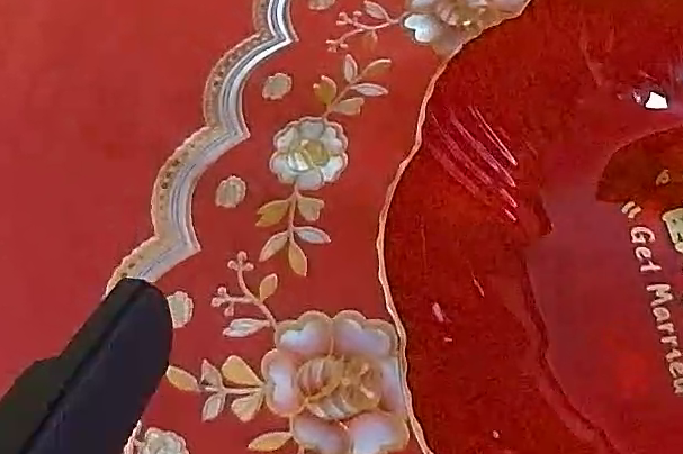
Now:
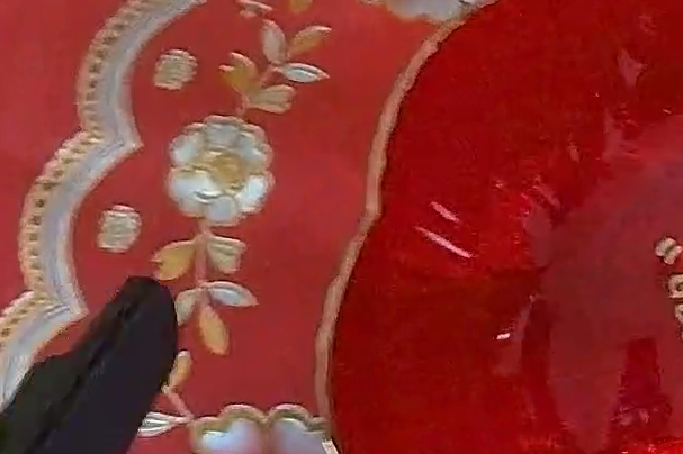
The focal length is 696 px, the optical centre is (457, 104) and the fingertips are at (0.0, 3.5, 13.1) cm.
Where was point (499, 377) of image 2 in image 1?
[504, 290]
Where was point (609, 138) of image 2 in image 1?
[583, 131]
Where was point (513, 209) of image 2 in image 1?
[513, 180]
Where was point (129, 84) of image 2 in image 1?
[242, 95]
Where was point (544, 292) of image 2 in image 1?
[536, 238]
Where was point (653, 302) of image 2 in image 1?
[619, 246]
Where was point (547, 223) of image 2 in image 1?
[538, 189]
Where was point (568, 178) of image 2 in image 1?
[553, 158]
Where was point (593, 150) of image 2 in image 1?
[571, 138]
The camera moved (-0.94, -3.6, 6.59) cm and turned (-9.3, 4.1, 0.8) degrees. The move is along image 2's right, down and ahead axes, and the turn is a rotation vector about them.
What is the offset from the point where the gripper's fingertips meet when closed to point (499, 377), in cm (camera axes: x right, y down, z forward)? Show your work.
In image 1: (504, 290)
Lens distortion: large, but it mostly cancels out here
With the camera's turn undone = (504, 290) rotated by (9.3, -4.1, -0.8) degrees = (455, 172)
Parallax in y = 172 - 377 = -205 px
Pixels from centre = 172 - 104 = 68 px
Depth = (focal length * move down - pixels from centre * move ahead) / parallax = (696 * (-3.6) - 68 * 6.59) / (-205) = (-2505.6 - 448.12) / (-205) = -2953.72 / (-205) = 14.4 cm
Right of the camera ~ 0.9 cm
Down from the camera ~ 6.0 cm
From the fingertips = (right, down, depth) - fingertips = (0.9, 6.0, 14.4) - (0.0, 3.5, 13.1) = (0.9, 2.5, 1.3) cm
Is that point where the fingertips would close? no
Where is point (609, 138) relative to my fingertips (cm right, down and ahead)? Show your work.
In image 1: (583, 131)
Lens distortion: small
With the camera's turn undone = (583, 131) rotated by (9.3, -4.1, -0.8) degrees = (532, 16)
Parallax in y = 16 - 138 = -122 px
Pixels from centre = 16 - 104 = -88 px
Depth = (focal length * move down - pixels from centre * move ahead) / parallax = (696 * (-3.6) - (-88) * 6.59) / (-122) = (-2505.6 - (-579.92)) / (-122) = -1925.68 / (-122) = 15.8 cm
Right of the camera = (x - centre x) * depth / focal length = (609 - 457) * 15.8 / 696 = 3.5 cm
Down from the camera = (y - centre y) * depth / focal length = (138 - 104) * 15.8 / 696 = 0.8 cm
From the fingertips = (right, down, depth) - fingertips = (3.5, 0.8, 15.8) - (0.0, 3.5, 13.1) = (3.5, -2.7, 2.7) cm
Is that point where the fingertips would close? no
